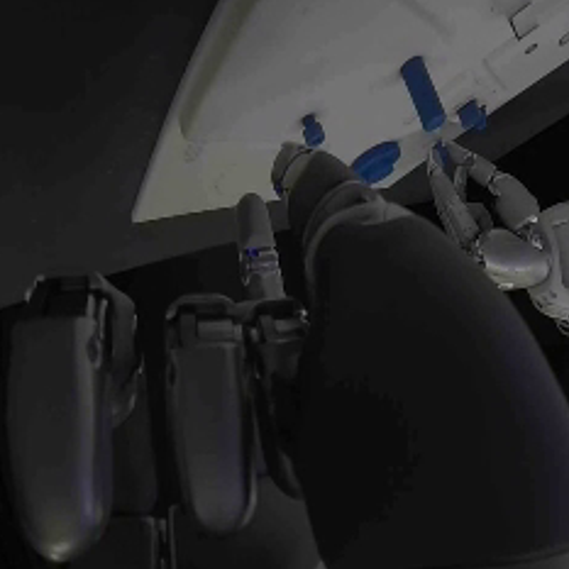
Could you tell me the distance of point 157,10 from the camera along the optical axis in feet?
0.37

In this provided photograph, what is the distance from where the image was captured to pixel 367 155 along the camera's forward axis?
0.32 meters

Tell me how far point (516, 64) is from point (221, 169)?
280mm

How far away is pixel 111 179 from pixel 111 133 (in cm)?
4.0

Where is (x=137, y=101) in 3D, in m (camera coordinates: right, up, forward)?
(-0.076, 0.073, 0.151)

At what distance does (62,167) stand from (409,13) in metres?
0.20

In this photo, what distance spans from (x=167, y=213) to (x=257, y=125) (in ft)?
0.39

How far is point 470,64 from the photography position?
0.715 ft

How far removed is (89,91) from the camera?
0.431 ft

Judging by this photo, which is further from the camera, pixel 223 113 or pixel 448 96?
pixel 448 96

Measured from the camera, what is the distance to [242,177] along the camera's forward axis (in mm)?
260

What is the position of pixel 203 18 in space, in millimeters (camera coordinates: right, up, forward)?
(-38, 91, 125)

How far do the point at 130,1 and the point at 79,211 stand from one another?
0.14m

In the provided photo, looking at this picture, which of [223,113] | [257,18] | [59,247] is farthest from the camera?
[59,247]

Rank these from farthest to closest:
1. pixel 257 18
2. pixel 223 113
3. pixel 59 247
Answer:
pixel 59 247 > pixel 223 113 > pixel 257 18

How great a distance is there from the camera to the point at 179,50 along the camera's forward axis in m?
0.14

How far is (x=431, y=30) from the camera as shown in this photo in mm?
153

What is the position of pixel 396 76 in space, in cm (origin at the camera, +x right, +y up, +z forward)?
(6.9, 10.7, 18.6)

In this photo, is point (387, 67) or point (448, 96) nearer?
point (387, 67)

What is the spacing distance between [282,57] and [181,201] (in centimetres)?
14.3

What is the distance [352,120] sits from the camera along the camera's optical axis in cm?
22.0

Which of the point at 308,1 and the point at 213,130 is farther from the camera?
the point at 213,130

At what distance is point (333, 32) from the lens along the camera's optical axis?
13.3 centimetres
